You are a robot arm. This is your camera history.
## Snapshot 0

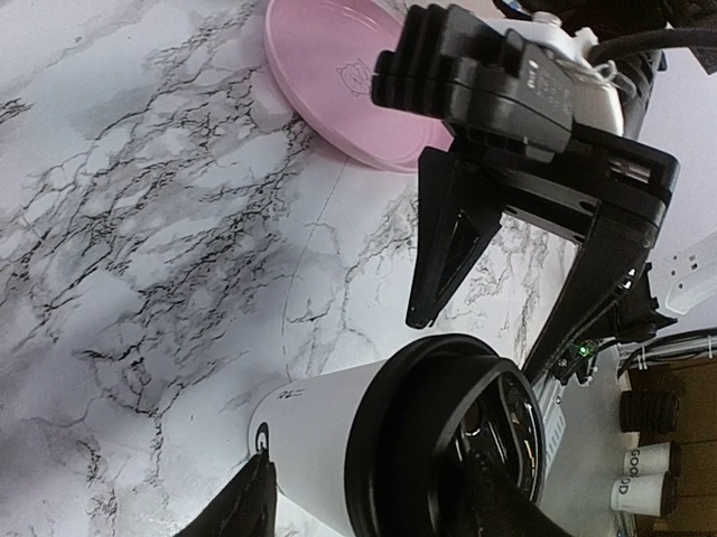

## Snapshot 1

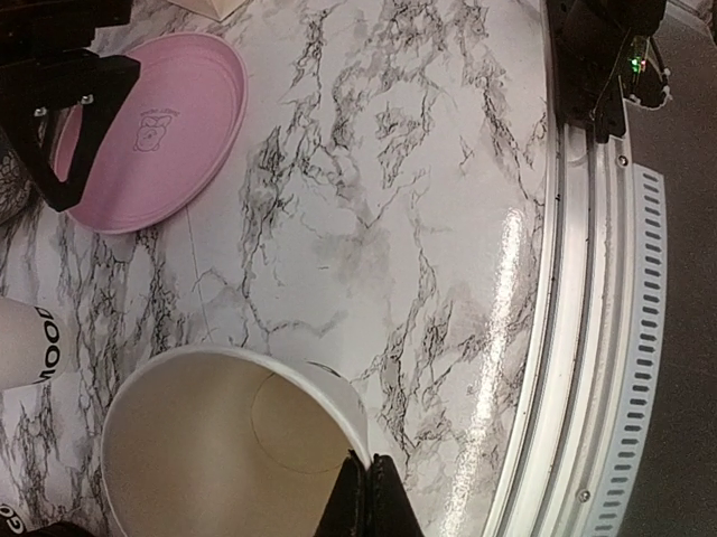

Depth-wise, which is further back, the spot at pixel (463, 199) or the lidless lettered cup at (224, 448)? Seen from the camera, of the spot at pixel (463, 199) and the lidless lettered cup at (224, 448) the further one is the spot at pixel (463, 199).
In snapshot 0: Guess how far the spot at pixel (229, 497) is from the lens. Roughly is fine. By my estimate, the spot at pixel (229, 497) is 7 cm from the camera.
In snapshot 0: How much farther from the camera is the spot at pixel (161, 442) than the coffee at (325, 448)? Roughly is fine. The front-to-back separation from the coffee at (325, 448) back to the spot at pixel (161, 442) is 3 cm.
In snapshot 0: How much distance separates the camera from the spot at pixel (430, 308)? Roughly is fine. The spot at pixel (430, 308) appears at a camera distance of 17 cm.
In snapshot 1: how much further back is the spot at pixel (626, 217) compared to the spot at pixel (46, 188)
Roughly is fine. Behind the spot at pixel (46, 188), at a greater camera distance, sits the spot at pixel (626, 217), by 13 cm.
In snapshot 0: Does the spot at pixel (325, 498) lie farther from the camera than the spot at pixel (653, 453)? No
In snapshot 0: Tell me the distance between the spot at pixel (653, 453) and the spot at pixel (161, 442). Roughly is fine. The distance separating the spot at pixel (653, 453) and the spot at pixel (161, 442) is roughly 83 cm.
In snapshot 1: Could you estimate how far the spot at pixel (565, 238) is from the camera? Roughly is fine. The spot at pixel (565, 238) sits 26 cm from the camera.
